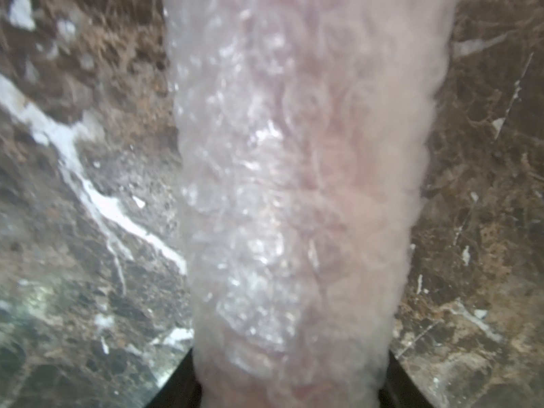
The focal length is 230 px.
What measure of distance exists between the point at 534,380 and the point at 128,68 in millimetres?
266

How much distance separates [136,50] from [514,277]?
20.4 centimetres

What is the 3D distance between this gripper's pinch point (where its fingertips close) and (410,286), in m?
0.067

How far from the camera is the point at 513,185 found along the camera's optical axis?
0.332ft

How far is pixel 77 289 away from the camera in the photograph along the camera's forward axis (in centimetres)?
11.3

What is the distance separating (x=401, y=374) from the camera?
61 millimetres

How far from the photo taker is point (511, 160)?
0.323 feet

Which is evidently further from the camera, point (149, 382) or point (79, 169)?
point (149, 382)

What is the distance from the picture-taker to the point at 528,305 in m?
0.117

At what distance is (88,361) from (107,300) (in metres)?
0.035

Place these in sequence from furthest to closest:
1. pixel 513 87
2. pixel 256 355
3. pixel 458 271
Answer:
1. pixel 458 271
2. pixel 513 87
3. pixel 256 355

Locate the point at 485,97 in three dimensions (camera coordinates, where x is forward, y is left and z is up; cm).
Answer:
(9.2, -9.3, 4.4)

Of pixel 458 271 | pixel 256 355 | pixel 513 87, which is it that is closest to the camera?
pixel 256 355

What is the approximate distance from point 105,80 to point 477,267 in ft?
0.615

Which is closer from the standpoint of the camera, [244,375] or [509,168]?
[244,375]

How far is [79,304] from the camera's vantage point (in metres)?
0.115

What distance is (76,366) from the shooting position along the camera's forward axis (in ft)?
0.405

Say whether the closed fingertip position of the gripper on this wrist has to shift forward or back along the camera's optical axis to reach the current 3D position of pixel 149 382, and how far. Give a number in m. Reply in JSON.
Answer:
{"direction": "forward", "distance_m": 0.031}

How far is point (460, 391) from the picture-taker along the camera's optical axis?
5.11 inches

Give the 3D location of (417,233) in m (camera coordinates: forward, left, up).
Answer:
(0.107, -0.071, -0.013)

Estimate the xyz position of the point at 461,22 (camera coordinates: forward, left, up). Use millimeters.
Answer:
(86, -77, 68)

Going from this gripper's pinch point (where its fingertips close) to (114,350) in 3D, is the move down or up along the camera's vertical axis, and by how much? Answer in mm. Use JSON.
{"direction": "down", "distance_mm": 18}

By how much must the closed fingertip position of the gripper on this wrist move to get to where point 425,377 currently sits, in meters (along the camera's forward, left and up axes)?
(0.032, -0.082, -0.044)

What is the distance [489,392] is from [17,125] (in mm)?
271

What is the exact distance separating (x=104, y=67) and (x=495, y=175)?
6.82 inches

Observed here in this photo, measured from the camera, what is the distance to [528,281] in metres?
0.113

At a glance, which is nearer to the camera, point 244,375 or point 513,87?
point 244,375
